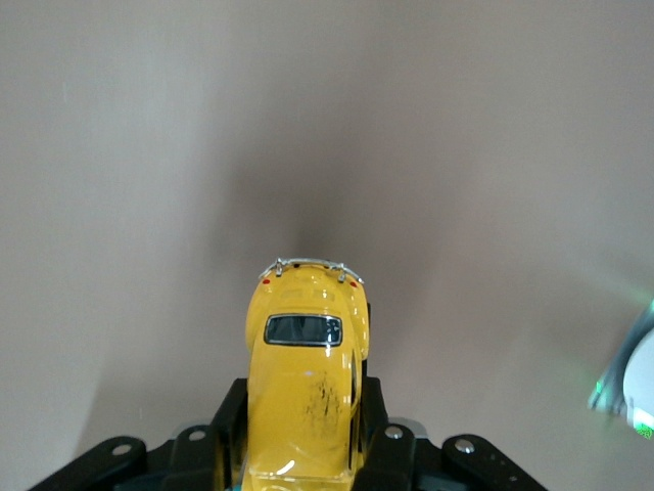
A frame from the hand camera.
Input: Please compute the straight-line distance between the spot at pixel <489, 459> and the yellow beetle car @ <305, 400>.
[1] 1.3 inches
[2] 2.1 inches
Output: 2
Input: Tell me the distance from the viewpoint to the yellow beetle car @ <305, 400>.
[1] 21.6 inches
[2] 4.8 inches
[3] 7.9 inches
[4] 13.1 inches
Output: 2
Input: What's the distance to the spot at pixel <129, 448> from the camera position?
[1] 9.3 inches
[2] 4.3 inches
Output: 2
Input: Say the depth of the spot at pixel <317, 251>.
[1] 7.1 inches
[2] 14.9 inches
Output: 2
Input: If I'm looking through this camera, how far away is the spot at pixel <147, 36>?
[1] 11.6 inches
[2] 20.7 inches
[3] 6.5 inches
Output: 1
Input: I want to know how far the spot at pixel <385, 272> is from the camera.
[1] 28.2 inches
[2] 15.9 inches
Output: 2
